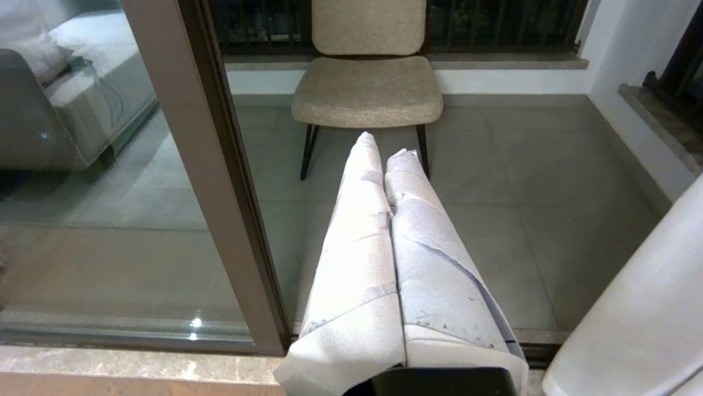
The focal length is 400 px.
- From where this photo was taken, how far away is pixel 637,1 in m?
- 1.79 meters.
- From where this photo was taken, how far away is pixel 641,112 in m?
- 1.63 meters.
- From where this photo was taken, how far away is pixel 438,64 in m?
- 2.13 meters.
- From where this photo was taken, how far away is pixel 455,27 in m?
- 2.11 meters.
- From where this photo was taken, how far away is pixel 258,327 in m?
- 1.09 meters.
